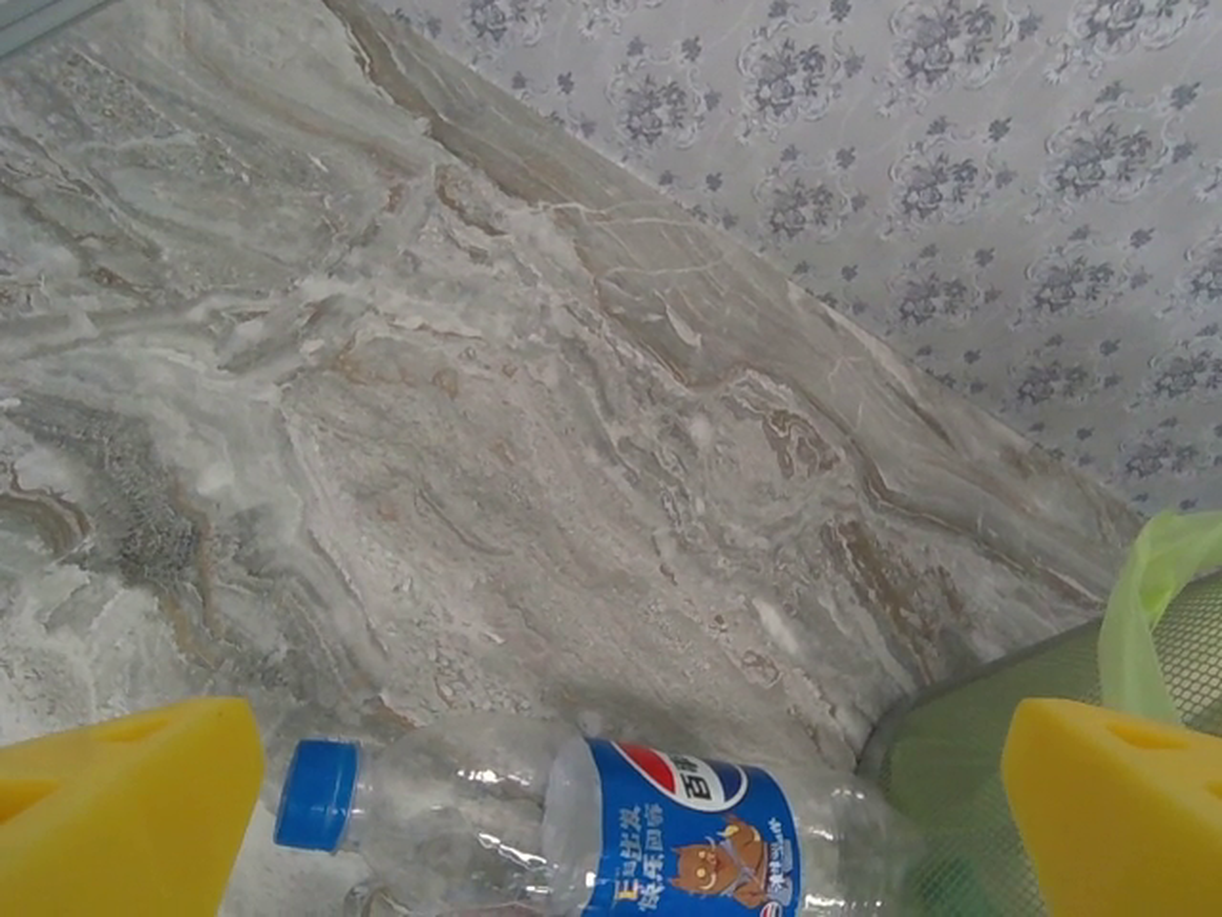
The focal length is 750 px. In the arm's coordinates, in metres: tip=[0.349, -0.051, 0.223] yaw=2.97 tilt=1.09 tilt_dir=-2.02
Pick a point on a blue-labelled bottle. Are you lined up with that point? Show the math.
Blue-labelled bottle: at (678, 854)
Spot straight below the gripper: (344, 864)
Offset right in the image ≈ 0.094 m
Offset up in the image ≈ 0.003 m
Image right, in the arm's axes = (cos(yaw), sin(yaw)) = (cos(2.97), sin(2.97)) = (-0.985, 0.171)
Image up, in the arm's axes = (-sin(yaw), cos(yaw)) = (-0.171, -0.985)
Move = offset right × image right + offset up × image up = 0.094 × (-0.985, 0.171) + 0.003 × (-0.171, -0.985) = (-0.093, 0.013) m
New position = tip + move = (0.349, -0.051) + (-0.093, 0.013) = (0.256, -0.038) m
Distance to move = √((-0.093)² + 0.013²) = 0.094 m
Lined up (within 0.02 m)? 0.094 ≥ 0.02, so no
